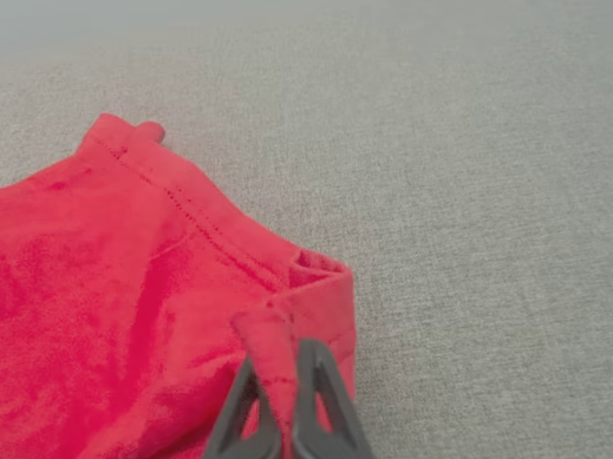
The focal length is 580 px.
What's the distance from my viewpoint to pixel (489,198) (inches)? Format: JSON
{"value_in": 9.3}
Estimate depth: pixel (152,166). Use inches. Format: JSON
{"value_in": 10.0}
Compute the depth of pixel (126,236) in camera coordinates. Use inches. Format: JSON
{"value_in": 8.7}
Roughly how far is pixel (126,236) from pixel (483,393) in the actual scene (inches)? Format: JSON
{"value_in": 5.5}
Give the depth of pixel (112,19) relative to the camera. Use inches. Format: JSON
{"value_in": 30.2}
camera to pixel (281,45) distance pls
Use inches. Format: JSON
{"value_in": 14.7}
